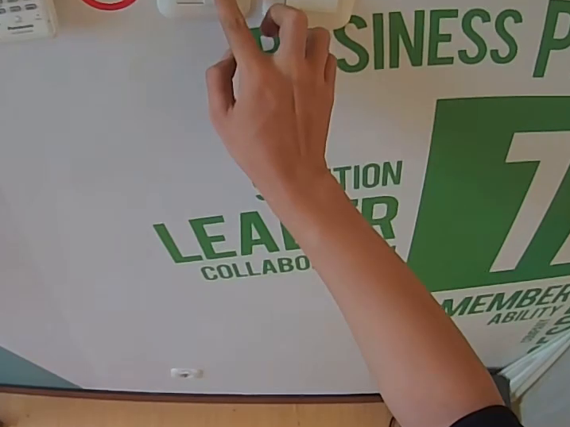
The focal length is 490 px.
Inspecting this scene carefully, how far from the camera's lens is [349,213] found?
40.0 cm

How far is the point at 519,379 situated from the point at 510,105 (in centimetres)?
111.8

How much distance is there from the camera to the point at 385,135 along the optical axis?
584mm

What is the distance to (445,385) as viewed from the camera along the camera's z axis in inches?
13.96

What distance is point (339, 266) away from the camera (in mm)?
400

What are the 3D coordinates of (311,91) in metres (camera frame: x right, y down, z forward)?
(0.025, -0.101, 0.401)

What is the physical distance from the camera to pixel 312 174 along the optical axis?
39.8 centimetres

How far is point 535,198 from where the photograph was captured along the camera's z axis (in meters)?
0.71

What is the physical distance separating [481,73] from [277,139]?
273 mm

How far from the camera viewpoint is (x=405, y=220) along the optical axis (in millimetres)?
723

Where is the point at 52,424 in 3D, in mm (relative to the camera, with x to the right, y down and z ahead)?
(-743, 690, 1361)

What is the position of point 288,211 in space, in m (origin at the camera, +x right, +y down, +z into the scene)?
(0.003, -0.002, 0.407)

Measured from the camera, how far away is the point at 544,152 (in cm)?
61.7

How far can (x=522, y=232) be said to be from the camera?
784 millimetres
